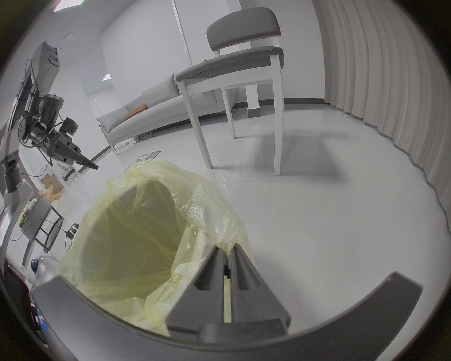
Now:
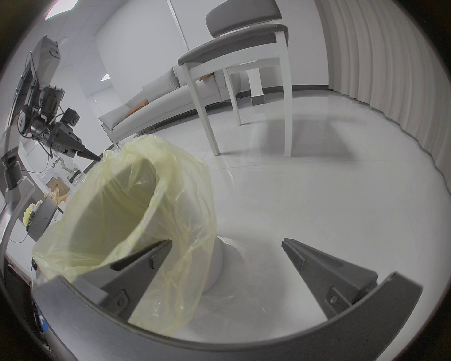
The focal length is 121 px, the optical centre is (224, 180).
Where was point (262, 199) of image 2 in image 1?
[250, 216]
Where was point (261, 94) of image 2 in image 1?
[257, 107]
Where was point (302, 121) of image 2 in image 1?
[295, 137]
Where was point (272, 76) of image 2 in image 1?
[269, 90]
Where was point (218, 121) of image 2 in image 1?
[214, 132]
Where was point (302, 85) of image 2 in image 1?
[298, 98]
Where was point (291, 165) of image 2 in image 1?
[280, 183]
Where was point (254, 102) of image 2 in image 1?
[250, 115]
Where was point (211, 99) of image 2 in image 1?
[208, 109]
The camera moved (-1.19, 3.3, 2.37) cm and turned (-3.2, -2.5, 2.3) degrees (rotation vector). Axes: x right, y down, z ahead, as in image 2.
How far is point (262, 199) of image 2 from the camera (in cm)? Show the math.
Match in image 1: (250, 216)
Lens distortion: small
Corrected for the turn = (250, 216) rotated by (3.2, 2.5, -2.3) degrees = (256, 208)
Parallax in y = 208 - 199 = 9 px, too small to triangulate
Depth by eye: about 34.7 cm
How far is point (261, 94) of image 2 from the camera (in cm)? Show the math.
Match in image 1: (257, 107)
Lens distortion: too large to triangulate
Depth by eye: about 105.2 cm
